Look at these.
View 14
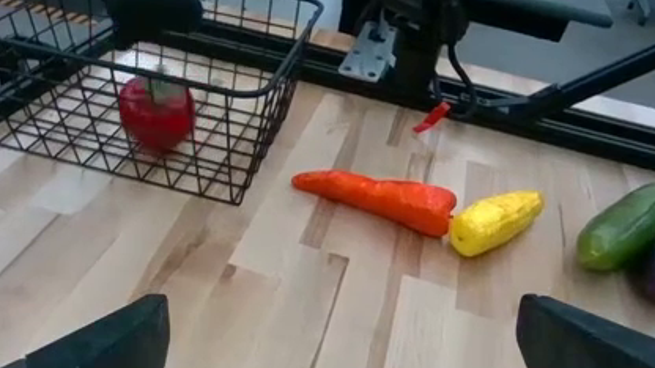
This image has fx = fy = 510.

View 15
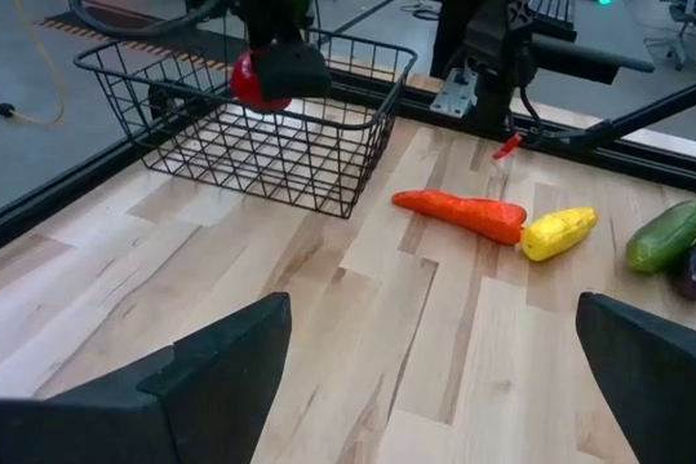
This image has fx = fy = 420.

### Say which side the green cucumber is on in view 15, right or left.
right

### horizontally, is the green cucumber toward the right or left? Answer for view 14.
right

